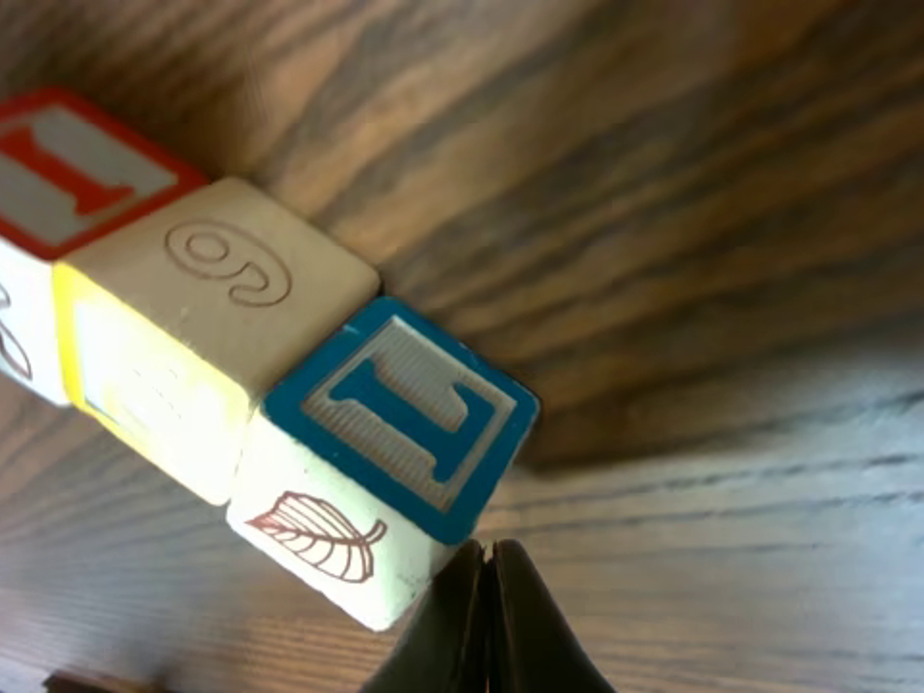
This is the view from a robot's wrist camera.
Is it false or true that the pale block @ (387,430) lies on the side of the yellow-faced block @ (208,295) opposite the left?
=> true
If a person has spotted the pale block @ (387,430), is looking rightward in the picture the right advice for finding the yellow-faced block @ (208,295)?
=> no
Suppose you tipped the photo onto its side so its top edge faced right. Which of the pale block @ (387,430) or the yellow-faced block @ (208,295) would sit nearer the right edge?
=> the yellow-faced block
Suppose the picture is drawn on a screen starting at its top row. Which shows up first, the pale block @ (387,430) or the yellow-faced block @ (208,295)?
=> the yellow-faced block
